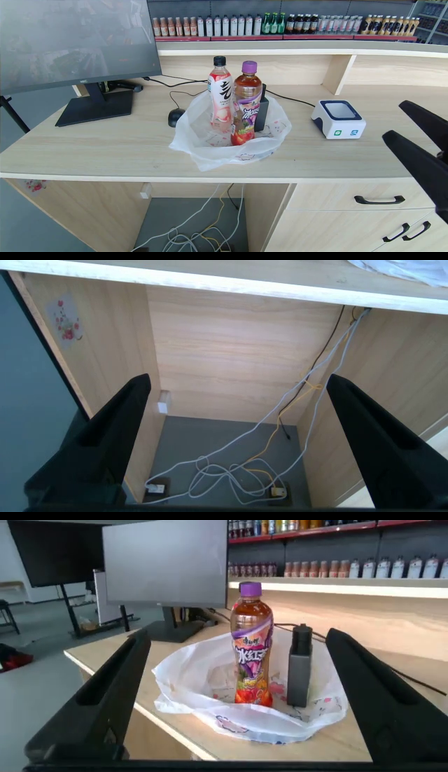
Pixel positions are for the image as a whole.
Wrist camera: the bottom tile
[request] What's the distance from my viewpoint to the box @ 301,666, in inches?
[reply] Approx. 15.1 in.
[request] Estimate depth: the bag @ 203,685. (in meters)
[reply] Approx. 0.485 m.
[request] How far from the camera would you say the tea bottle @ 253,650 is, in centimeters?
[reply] Approx. 33.2 cm.
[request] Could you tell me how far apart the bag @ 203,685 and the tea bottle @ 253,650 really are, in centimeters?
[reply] Approx. 19.1 cm.
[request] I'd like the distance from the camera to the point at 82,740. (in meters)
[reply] Approx. 0.062 m.
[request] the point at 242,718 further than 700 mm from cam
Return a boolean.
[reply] False
